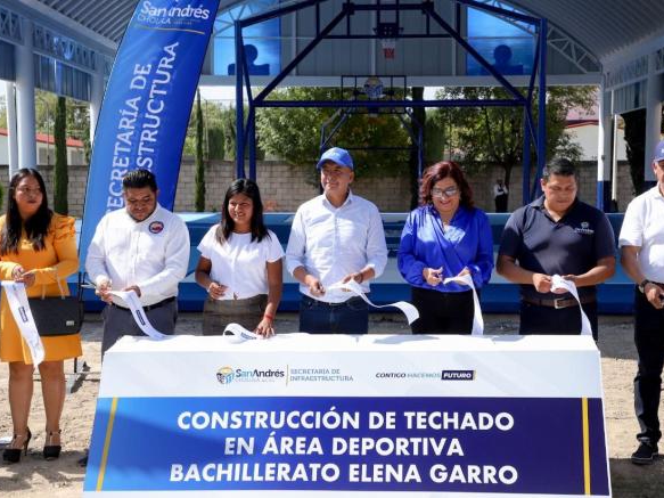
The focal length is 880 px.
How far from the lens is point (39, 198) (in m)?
3.81

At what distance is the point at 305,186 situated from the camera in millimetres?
27473

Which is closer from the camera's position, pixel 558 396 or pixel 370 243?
pixel 558 396

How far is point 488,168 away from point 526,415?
25543mm

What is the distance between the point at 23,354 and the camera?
12.5ft

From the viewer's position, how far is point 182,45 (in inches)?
205

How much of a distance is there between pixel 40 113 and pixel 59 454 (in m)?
58.3

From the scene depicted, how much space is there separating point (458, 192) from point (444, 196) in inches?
2.4

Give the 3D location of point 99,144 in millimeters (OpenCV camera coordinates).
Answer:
(-1388, -626, 5256)

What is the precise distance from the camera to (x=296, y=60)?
42.7 feet

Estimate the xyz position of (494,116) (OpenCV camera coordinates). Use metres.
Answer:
(5.21, -4.22, 28.07)

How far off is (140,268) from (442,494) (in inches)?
62.4

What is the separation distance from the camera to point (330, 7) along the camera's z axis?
77.3ft

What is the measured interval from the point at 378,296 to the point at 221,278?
174 inches

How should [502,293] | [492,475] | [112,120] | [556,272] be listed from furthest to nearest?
[502,293] > [112,120] > [556,272] > [492,475]

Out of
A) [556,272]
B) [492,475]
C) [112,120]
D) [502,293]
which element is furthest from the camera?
[502,293]

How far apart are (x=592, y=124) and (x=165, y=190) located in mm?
39792

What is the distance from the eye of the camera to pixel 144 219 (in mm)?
3619

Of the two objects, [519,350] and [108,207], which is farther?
[108,207]

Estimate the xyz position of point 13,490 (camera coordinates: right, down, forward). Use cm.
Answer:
(-133, 101, 366)

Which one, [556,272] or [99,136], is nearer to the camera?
[556,272]

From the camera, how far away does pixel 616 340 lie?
6896mm

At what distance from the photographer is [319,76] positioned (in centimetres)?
2300
